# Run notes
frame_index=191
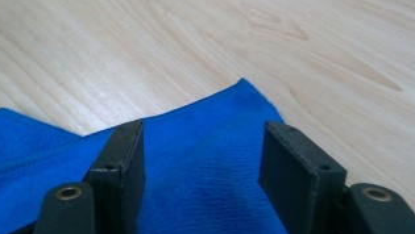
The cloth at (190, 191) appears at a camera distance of 5.9 in.
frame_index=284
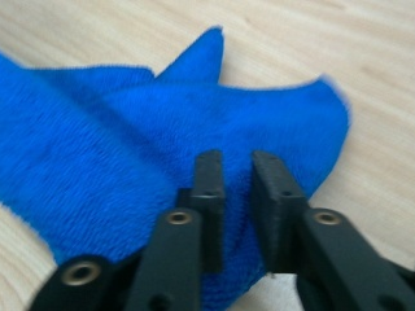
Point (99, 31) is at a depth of 8.5 in.
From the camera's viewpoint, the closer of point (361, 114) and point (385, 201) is point (385, 201).
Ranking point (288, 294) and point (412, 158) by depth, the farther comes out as point (412, 158).
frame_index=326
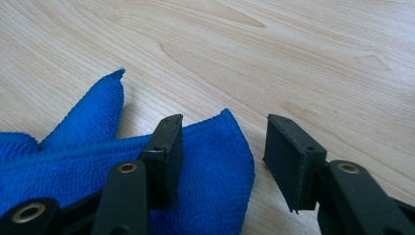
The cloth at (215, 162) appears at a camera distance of 3.6 in.
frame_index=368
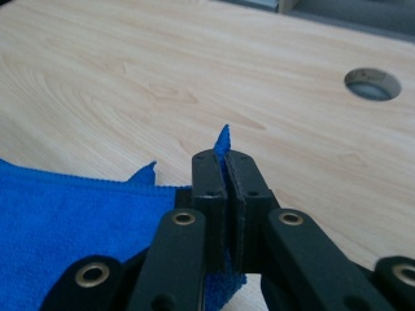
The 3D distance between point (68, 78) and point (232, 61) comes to 7.5 in.
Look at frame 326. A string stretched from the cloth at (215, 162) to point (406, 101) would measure 4.8 in.
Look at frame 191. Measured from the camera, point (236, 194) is 6.0 in away.
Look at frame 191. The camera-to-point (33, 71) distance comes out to 7.6 in.
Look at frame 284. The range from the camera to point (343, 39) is 7.7 in.
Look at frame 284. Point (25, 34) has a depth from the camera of 8.7 in.
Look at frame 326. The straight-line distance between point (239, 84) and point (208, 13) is 2.6 in.
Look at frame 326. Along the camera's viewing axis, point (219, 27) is 6.0 in out.
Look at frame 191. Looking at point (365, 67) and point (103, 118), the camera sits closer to point (103, 118).
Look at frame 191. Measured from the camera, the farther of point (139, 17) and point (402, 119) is point (139, 17).
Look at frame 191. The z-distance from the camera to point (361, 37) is 9.1 in.
